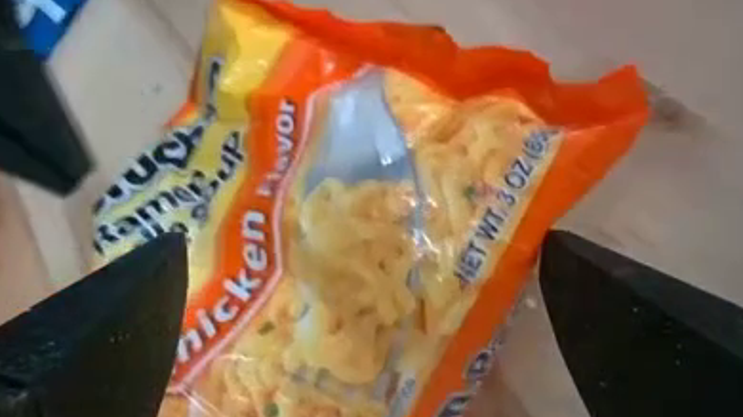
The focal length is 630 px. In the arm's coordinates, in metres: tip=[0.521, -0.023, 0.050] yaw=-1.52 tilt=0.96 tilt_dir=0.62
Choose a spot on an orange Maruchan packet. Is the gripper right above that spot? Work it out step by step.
Orange Maruchan packet: at (368, 166)
Spot straight below the gripper: (410, 280)
Gap right in the image ≈ -0.006 m
Gap up in the image ≈ 0.023 m
Image right, in the arm's axes = (cos(yaw), sin(yaw)) = (cos(-1.52), sin(-1.52)) = (0.051, -0.999)
Image up, in the arm's axes = (-sin(yaw), cos(yaw)) = (0.999, 0.051)
Move = gap right × image right + gap up × image up = -0.006 × (0.051, -0.999) + 0.023 × (0.999, 0.051) = (0.023, 0.007) m
New position = tip + move = (0.521, -0.023) + (0.023, 0.007) = (0.544, -0.016) m
Length of the move = √(0.023² + 0.007²) = 0.024 m
Lined up (within 0.02 m)? 0.024 ≥ 0.02, so no
